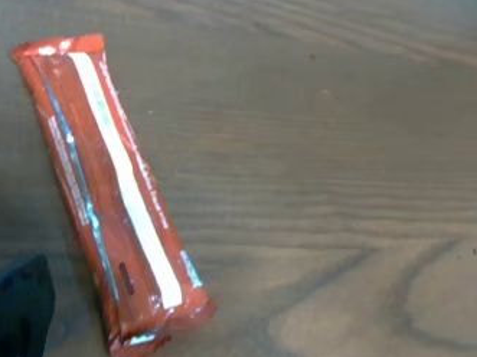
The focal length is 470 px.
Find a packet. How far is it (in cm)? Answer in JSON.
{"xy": [156, 303], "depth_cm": 21.0}
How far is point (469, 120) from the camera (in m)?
0.446
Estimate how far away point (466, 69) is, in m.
0.497
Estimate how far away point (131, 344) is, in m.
0.203
